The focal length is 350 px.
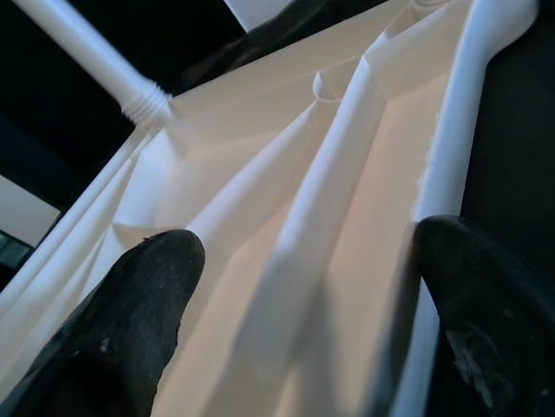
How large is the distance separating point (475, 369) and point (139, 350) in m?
0.068

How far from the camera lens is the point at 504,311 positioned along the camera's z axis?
0.063 meters

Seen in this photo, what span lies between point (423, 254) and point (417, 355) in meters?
0.025

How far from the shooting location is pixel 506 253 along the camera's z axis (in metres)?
0.069

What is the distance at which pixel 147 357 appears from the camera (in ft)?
0.229

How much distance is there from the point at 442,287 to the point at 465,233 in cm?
1.4

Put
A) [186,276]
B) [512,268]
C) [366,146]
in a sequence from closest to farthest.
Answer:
[512,268]
[186,276]
[366,146]

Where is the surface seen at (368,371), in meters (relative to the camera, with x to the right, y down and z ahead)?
(0.022, 0.041, 0.085)

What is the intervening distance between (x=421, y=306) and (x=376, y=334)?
14 mm

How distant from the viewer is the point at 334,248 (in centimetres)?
12.3

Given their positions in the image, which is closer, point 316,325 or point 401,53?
point 316,325

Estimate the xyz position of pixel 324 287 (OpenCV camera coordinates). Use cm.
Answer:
(1.5, 2.7, 11.4)

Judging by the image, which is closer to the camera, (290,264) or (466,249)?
(466,249)

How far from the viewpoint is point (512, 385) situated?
0.207 feet

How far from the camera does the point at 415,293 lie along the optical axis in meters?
0.094

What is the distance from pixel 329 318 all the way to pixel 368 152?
75 mm

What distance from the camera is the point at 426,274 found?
0.089 metres

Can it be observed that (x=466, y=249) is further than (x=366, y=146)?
No

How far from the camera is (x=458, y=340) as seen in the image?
3.03 inches

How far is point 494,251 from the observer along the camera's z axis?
6.9 cm

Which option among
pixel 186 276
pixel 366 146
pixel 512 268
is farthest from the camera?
pixel 366 146

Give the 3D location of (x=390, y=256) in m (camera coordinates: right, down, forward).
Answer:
(0.035, 0.016, 0.107)

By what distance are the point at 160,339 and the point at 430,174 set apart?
8.6 cm
